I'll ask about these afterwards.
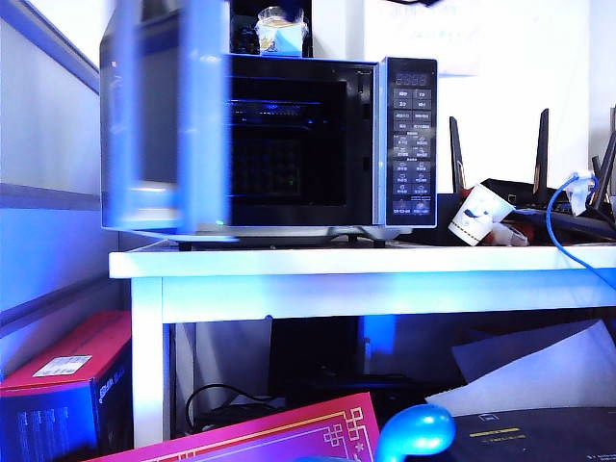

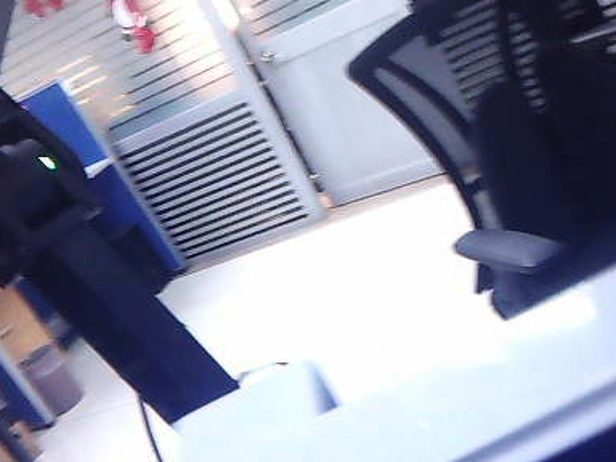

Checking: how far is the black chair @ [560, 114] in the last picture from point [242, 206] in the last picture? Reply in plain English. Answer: roughly 2.45m
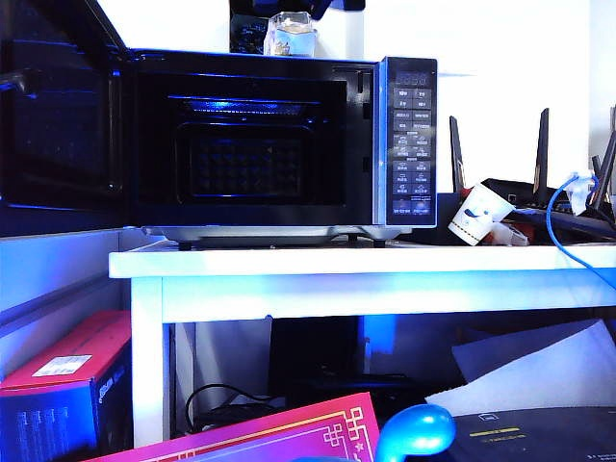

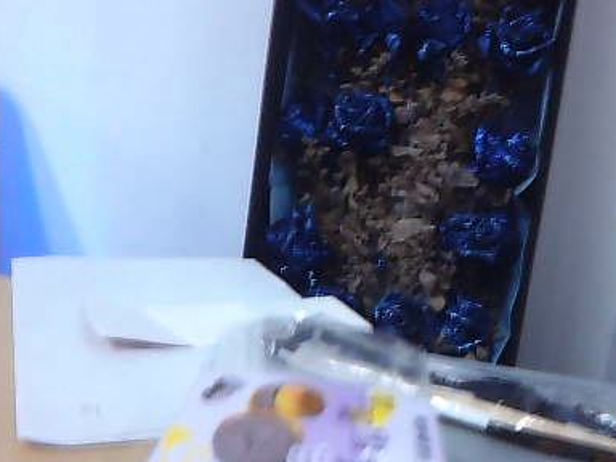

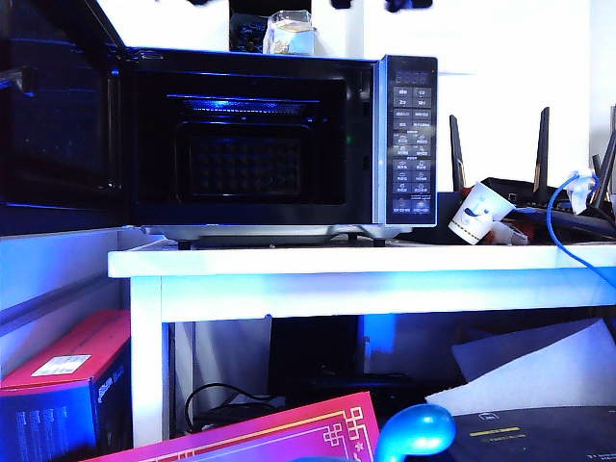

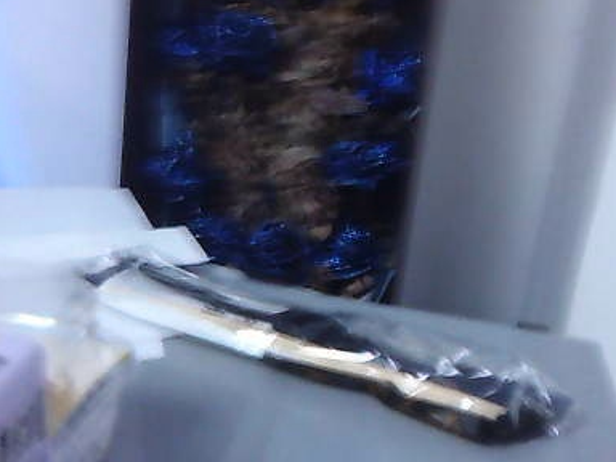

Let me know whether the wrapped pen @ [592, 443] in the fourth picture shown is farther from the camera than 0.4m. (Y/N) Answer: N
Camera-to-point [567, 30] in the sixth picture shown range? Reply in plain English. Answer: About 0.58m from the camera.
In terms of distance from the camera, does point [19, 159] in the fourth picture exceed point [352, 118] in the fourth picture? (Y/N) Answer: Y
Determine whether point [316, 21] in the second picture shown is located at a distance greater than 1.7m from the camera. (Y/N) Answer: Y
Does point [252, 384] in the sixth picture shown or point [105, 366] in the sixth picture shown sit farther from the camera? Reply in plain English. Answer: I'd go with point [252, 384] in the sixth picture shown.
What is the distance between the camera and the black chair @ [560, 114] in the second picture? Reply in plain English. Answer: Around 1.30m.
